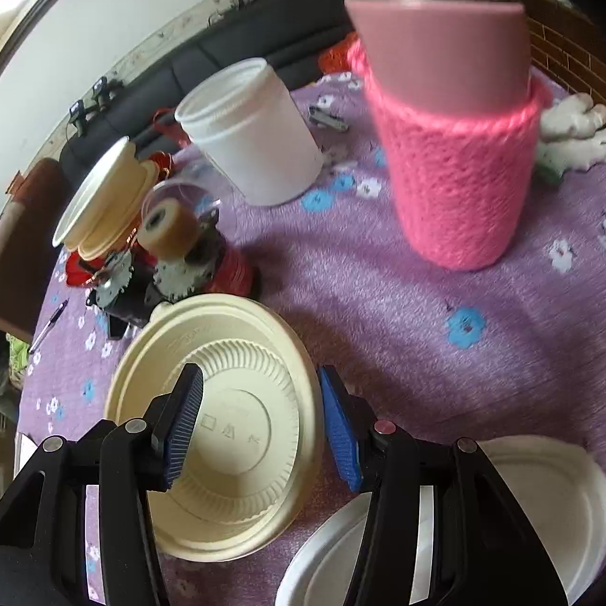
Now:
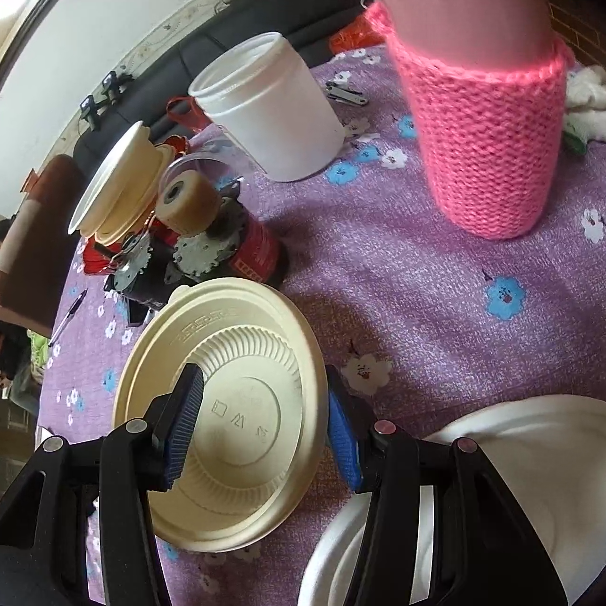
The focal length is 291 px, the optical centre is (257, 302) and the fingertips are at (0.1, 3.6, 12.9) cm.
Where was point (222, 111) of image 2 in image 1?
[205, 137]
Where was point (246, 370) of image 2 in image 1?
[235, 382]
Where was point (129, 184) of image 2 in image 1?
[113, 201]
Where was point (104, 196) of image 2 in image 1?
[89, 212]
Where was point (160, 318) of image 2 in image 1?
[150, 328]
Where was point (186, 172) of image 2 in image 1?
[168, 200]
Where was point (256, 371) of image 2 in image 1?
[244, 384]
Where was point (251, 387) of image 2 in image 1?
[240, 399]
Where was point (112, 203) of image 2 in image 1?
[96, 219]
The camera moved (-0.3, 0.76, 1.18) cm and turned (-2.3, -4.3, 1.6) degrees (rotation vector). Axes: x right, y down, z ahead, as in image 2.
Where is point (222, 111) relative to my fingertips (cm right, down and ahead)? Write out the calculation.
Match in image 1: (205, 137)
Lens distortion: too large to triangulate
Estimated depth ≈ 16.8 cm
Right of the camera ≈ -2.5 cm
Down from the camera ≈ -13.2 cm
From the fingertips = (right, down, depth) - fingertips = (-2.5, -13.2, 16.8) - (0.1, 3.6, 12.9) = (-2.6, -16.8, 3.9) cm
Would closing now pinch that exact spot? no
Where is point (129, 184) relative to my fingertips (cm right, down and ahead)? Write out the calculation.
Match in image 1: (113, 201)
Lens distortion: too large to triangulate
Estimated depth ≈ 24.7 cm
Right of the camera ≈ -12.5 cm
Down from the camera ≈ -11.5 cm
From the fingertips = (right, down, depth) - fingertips = (-12.5, -11.5, 24.7) - (0.1, 3.6, 12.9) = (-12.6, -15.1, 11.8) cm
Would closing now pinch that exact spot? no
